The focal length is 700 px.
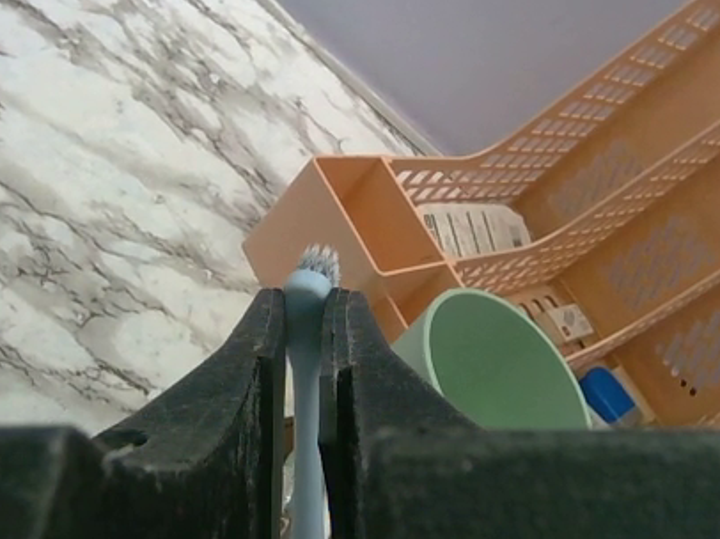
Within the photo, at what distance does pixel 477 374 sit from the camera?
0.322m

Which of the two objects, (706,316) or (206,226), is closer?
(206,226)

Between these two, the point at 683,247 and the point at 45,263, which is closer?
the point at 45,263

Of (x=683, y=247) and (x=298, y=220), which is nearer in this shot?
(x=298, y=220)

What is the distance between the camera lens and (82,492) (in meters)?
0.033

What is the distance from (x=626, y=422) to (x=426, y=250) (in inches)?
9.71

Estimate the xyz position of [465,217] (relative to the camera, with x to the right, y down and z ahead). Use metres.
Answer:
(0.087, -0.044, 0.577)

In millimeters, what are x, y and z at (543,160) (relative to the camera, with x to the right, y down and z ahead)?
(157, -94, 597)

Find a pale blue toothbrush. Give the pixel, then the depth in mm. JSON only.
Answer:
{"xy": [307, 270], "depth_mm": 143}

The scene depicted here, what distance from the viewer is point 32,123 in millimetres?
404

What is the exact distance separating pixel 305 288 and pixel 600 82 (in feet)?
1.440

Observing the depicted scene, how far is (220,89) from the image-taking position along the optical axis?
53.5 centimetres

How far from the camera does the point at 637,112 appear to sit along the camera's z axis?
0.572 metres

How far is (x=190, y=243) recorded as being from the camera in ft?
1.400

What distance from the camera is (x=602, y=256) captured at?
0.617m

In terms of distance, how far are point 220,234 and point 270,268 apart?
42mm

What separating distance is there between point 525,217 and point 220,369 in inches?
23.11

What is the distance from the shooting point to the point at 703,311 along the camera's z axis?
1.857 feet
